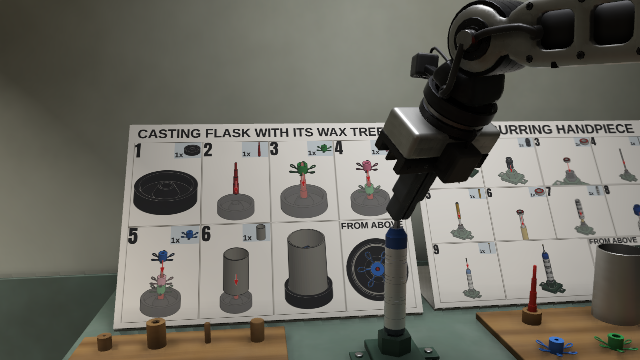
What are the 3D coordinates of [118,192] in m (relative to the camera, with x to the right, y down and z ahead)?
(-0.350, 0.022, 0.877)

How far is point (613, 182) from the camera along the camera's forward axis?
0.832m

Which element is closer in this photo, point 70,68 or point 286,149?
point 286,149

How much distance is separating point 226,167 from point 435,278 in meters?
0.352

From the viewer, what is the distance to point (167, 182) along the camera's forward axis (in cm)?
74.3

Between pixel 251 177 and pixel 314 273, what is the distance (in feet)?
0.564

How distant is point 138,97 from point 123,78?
39 millimetres

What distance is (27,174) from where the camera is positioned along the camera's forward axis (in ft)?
2.805

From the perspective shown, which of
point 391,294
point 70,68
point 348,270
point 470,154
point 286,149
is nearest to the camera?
point 470,154

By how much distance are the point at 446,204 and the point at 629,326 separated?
11.28 inches

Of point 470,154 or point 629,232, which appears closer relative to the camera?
point 470,154

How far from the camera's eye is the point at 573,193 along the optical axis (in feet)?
2.679

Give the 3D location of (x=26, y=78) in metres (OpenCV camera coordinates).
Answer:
(-0.484, -0.167, 0.832)

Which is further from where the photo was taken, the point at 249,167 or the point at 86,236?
the point at 86,236

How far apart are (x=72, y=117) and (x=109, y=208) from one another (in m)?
0.165

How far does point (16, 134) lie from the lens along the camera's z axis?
0.843 meters

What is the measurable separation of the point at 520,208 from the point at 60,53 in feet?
2.583

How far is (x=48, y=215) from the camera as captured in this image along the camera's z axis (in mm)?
869

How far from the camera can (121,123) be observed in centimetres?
86.1

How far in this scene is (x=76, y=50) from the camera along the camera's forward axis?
83.5 cm

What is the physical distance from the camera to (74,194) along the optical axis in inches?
34.21

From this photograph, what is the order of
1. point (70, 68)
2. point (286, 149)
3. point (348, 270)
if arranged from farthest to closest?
point (70, 68) → point (286, 149) → point (348, 270)

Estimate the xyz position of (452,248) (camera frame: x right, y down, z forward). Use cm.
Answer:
(20.0, 10.3, 76.1)
